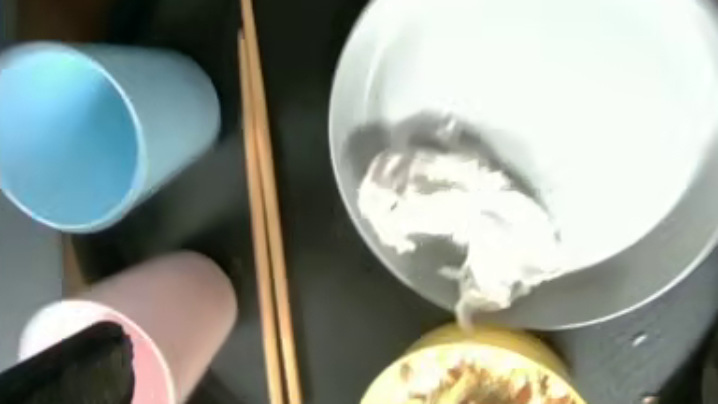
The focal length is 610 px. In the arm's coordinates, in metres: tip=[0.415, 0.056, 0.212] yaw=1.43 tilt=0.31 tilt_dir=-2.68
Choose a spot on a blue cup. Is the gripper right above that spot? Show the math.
Blue cup: at (85, 137)
Where the gripper would land: (496, 131)
Error right in the picture: about -0.200 m
Error up in the picture: about -0.003 m
Picture right, in the arm's axes = (cos(yaw), sin(yaw)) = (cos(1.43), sin(1.43)) = (0.140, 0.990)
Picture up, in the arm's axes = (-sin(yaw), cos(yaw)) = (-0.990, 0.140)
Move = error right * picture right + error up * picture up = -0.200 * (0.140, 0.990) + (-0.003) * (-0.990, 0.140) = (-0.025, -0.198) m
Goal = tip + move = (0.415, 0.056) + (-0.025, -0.198) = (0.390, -0.142) m
Distance to move = sqrt((-0.025)^2 + (-0.198)^2) = 0.200 m
Lined up (within 0.02 m)? 0.200 >= 0.02, so no
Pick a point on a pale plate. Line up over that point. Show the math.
Pale plate: at (573, 43)
Where the gripper would land: (496, 131)
Error right in the picture: about 0.035 m
Error up in the picture: about 0.044 m
Picture right, in the arm's axes = (cos(yaw), sin(yaw)) = (cos(1.43), sin(1.43)) = (0.140, 0.990)
Picture up, in the arm's axes = (-sin(yaw), cos(yaw)) = (-0.990, 0.140)
Move = error right * picture right + error up * picture up = 0.035 * (0.140, 0.990) + 0.044 * (-0.990, 0.140) = (-0.039, 0.041) m
Goal = tip + move = (0.415, 0.056) + (-0.039, 0.041) = (0.376, 0.097) m
Distance to move = sqrt((-0.039)^2 + 0.041^2) = 0.057 m
Lined up to begin with (within 0.02 m)? 0.057 >= 0.02, so no
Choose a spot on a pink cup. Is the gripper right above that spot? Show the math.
Pink cup: at (184, 309)
Where the gripper would land: (496, 131)
Error right in the picture: about -0.151 m
Error up in the picture: about -0.089 m
Picture right, in the arm's axes = (cos(yaw), sin(yaw)) = (cos(1.43), sin(1.43)) = (0.140, 0.990)
Picture up, in the arm's axes = (-sin(yaw), cos(yaw)) = (-0.990, 0.140)
Move = error right * picture right + error up * picture up = -0.151 * (0.140, 0.990) + (-0.089) * (-0.990, 0.140) = (0.067, -0.162) m
Goal = tip + move = (0.415, 0.056) + (0.067, -0.162) = (0.482, -0.106) m
Distance to move = sqrt(0.067^2 + (-0.162)^2) = 0.175 m
Lined up (within 0.02 m)? 0.175 >= 0.02, so no
